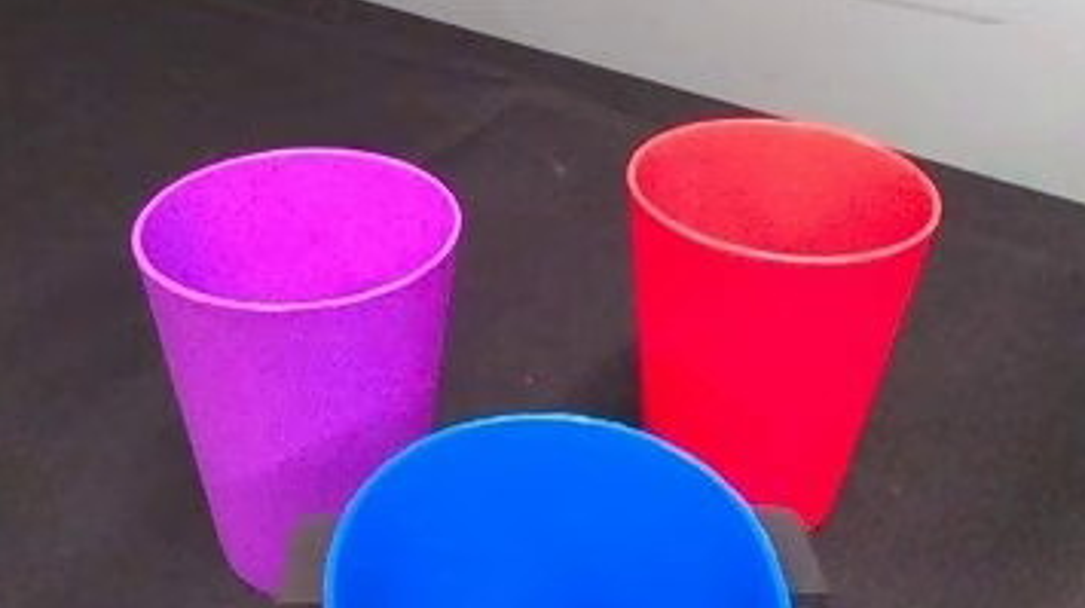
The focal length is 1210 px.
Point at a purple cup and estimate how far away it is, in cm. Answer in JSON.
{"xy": [294, 264], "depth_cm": 27.3}
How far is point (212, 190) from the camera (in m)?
0.256
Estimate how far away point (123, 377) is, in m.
0.325
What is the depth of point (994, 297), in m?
0.362
